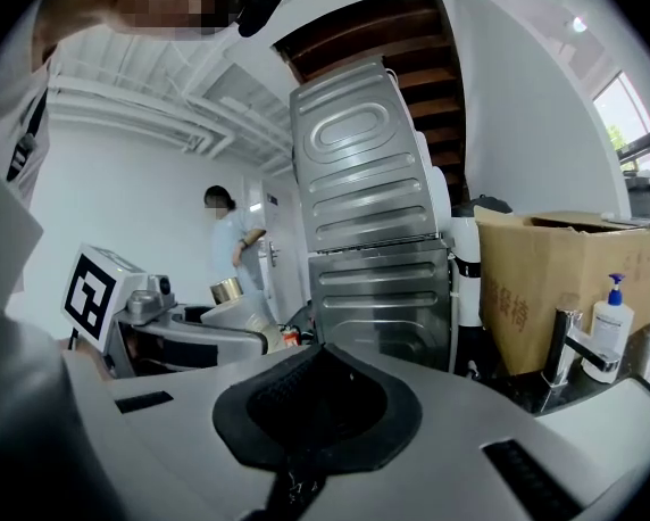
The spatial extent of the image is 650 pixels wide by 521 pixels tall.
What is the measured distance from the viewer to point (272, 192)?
2473 mm

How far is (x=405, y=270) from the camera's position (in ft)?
1.699

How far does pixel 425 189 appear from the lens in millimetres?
465

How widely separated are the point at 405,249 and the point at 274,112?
2.114 meters

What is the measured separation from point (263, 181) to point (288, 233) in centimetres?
89.8

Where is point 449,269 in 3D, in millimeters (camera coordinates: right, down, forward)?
(403, 28, 487)

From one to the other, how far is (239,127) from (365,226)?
78.44 inches

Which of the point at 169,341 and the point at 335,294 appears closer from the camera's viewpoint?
the point at 169,341

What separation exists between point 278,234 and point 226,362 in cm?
255.3

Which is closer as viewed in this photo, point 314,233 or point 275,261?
point 314,233

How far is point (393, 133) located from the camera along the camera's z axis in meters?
0.481

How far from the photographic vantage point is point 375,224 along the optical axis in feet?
1.786

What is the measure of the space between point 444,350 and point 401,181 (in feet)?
1.898

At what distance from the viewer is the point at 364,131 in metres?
0.521

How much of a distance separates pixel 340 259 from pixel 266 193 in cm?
222.6

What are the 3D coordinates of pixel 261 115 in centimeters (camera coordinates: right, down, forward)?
(-61.3, -143.1, 132.8)

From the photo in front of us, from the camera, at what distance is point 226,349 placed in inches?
4.19

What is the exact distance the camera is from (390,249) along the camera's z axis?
53.1 centimetres

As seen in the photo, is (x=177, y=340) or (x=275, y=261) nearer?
(x=177, y=340)

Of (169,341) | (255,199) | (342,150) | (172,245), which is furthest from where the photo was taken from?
(255,199)

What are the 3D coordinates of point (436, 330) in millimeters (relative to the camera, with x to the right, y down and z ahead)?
(367, 228, 483)

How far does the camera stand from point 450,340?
46.8 cm

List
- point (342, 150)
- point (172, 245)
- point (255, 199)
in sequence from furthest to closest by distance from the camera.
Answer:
point (255, 199) > point (172, 245) > point (342, 150)
